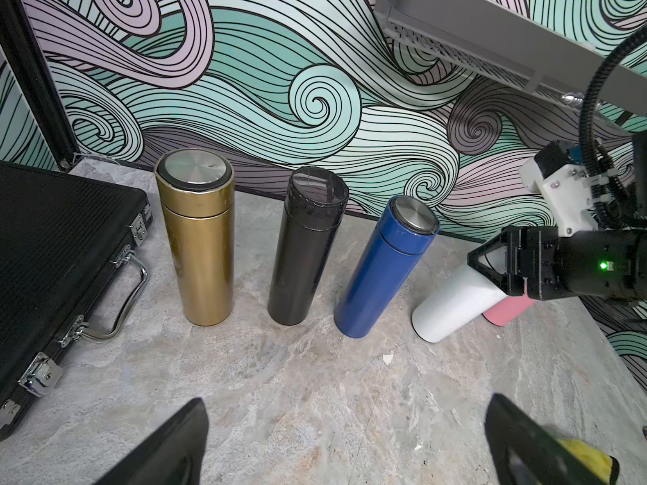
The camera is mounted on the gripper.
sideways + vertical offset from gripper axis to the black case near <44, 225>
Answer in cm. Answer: To center the black case near <44, 225> on the tool axis, the gripper moves 37.0 cm to the left and 4.0 cm down.
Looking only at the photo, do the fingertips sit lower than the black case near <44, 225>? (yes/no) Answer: Yes.
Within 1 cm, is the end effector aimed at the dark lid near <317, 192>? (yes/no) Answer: No.
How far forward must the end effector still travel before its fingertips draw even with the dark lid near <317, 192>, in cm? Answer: 20.4 cm or so.
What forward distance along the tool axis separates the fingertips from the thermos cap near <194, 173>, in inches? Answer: Estimated 7.1 in.
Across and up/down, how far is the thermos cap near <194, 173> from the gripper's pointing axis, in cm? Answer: It's 13.3 cm to the left and 3.3 cm up in the gripper's frame.
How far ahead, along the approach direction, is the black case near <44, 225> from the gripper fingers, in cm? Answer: 25.1 cm more.
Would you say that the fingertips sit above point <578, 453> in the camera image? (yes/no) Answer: Yes.
